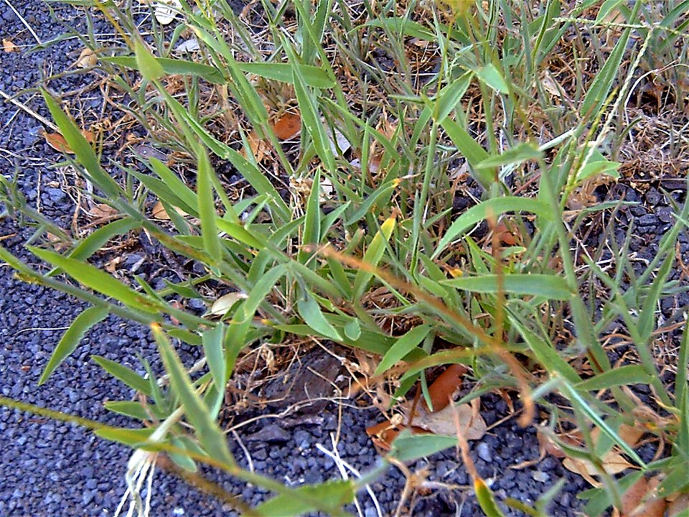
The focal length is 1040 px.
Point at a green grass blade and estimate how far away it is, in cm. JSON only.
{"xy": [192, 402], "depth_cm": 35.8}
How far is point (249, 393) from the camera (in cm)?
56.2
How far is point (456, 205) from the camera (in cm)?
62.8
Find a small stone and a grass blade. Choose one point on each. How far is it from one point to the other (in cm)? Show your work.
Small stone: pixel (270, 434), depth ~ 54.6 cm
Grass blade: pixel (73, 338), depth ~ 49.1 cm
Difference across the image ~ 10.4 cm
Depth difference = 54.6 - 49.1 = 5.5 cm
Distance = sqrt(difference across the image**2 + depth difference**2) = sqrt(10.4**2 + 5.5**2) = 11.8 cm
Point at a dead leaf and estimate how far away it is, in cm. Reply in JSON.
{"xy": [448, 421], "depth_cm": 53.8}
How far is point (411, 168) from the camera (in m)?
0.590
